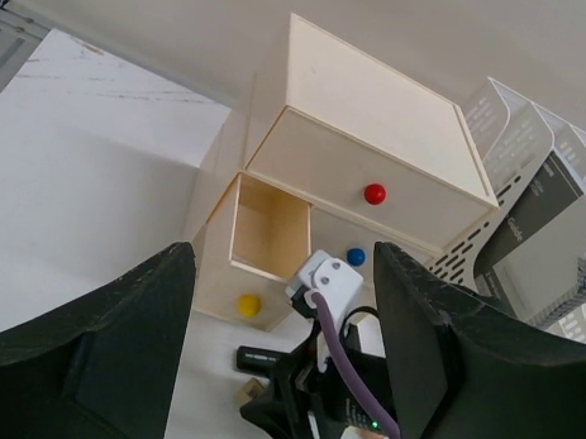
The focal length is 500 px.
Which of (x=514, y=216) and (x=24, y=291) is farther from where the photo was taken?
(x=514, y=216)

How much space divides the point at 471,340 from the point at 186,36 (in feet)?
2.367

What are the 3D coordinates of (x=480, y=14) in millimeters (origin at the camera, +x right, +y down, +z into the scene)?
(264, -289, 677)

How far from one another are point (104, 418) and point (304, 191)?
36.6 cm

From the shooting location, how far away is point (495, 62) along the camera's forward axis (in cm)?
73.0

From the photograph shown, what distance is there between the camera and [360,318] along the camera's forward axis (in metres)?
0.401

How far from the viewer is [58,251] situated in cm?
47.4

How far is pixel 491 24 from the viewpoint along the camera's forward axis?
0.688 m

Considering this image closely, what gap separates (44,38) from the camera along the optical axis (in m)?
0.650

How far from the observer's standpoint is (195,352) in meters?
0.483

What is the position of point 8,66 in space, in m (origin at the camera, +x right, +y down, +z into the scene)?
(-0.348, -0.187, 0.597)

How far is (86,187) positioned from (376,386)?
0.367m

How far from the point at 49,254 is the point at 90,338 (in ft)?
1.426

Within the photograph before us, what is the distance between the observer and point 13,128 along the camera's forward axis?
534 millimetres

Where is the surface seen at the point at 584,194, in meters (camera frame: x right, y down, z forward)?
(0.328, -0.029, 0.548)

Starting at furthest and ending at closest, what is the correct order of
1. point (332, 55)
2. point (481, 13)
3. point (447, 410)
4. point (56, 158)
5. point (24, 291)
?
point (481, 13), point (56, 158), point (332, 55), point (24, 291), point (447, 410)

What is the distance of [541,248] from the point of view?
1.911 ft

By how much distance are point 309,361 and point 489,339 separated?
313 mm

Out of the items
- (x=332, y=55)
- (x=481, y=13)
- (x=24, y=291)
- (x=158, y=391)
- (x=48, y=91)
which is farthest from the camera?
(x=481, y=13)

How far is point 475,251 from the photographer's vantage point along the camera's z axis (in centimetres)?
65.7

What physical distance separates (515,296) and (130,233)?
18.05 inches

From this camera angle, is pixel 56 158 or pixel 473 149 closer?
pixel 473 149

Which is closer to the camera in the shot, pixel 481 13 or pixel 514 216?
pixel 514 216
